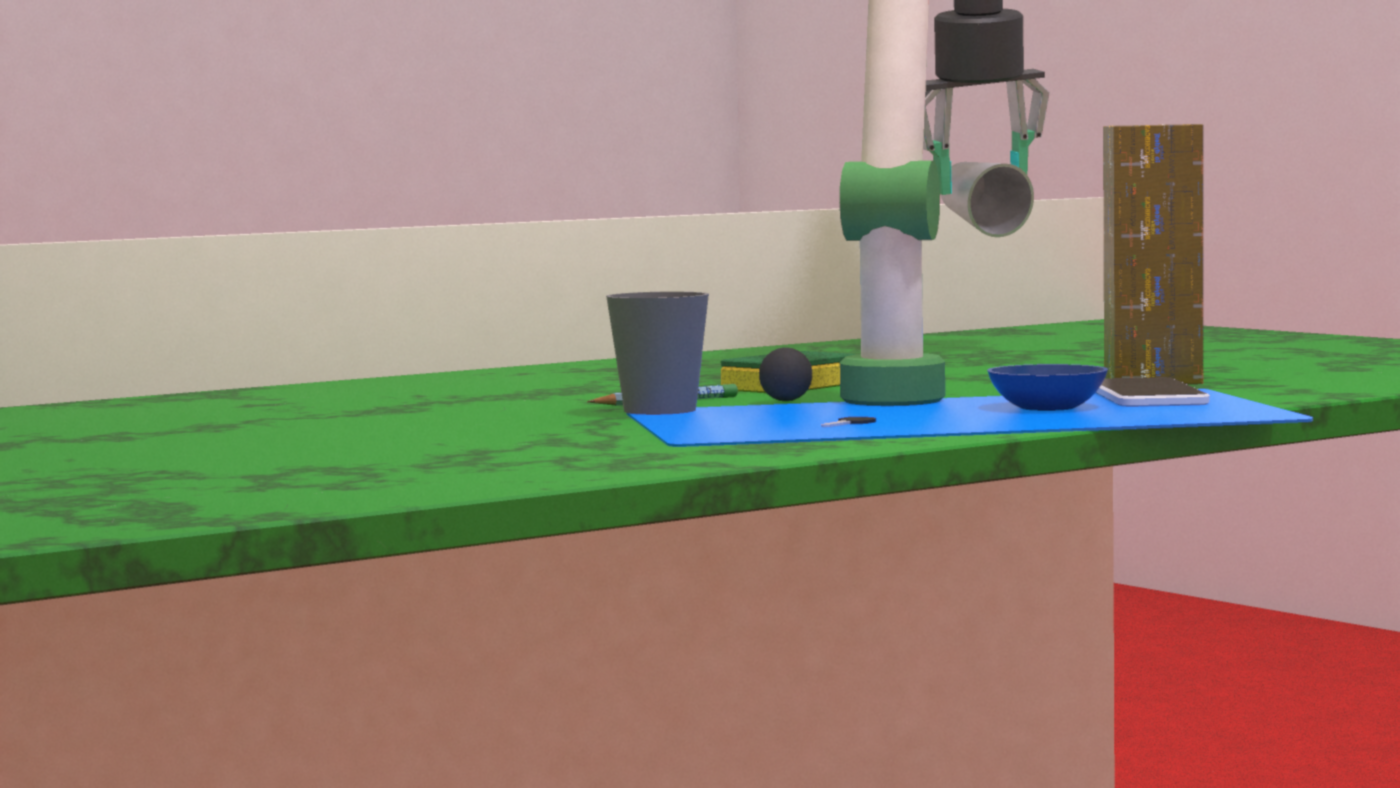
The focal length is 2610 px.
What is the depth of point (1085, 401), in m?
1.963
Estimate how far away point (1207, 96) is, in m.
4.797
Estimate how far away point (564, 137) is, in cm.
562.6
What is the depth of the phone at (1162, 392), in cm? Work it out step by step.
Real size ≈ 8.7 cm
Edge pixels: (1096, 392), (1204, 392)
Size in the image = 1204 - 1096 = 108 px
Depth = focal length · real size / size in the image = 2610 · 8.7 / 108 = 210.2 cm
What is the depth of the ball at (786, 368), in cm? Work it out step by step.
Real size ≈ 4.2 cm
Edge pixels: (786, 347), (786, 401)
Size in the image = 401 - 347 = 54 px
Depth = focal length · real size / size in the image = 2610 · 4.2 / 54 = 203.0 cm
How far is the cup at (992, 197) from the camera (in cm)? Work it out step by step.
Real size ≈ 8.1 cm
Edge pixels: (952, 181), (1030, 212)
Size in the image = √((1030 - 952)² + (212 - 181)²) = 84 px
Depth = focal length · real size / size in the image = 2610 · 8.1 / 84 = 251.7 cm
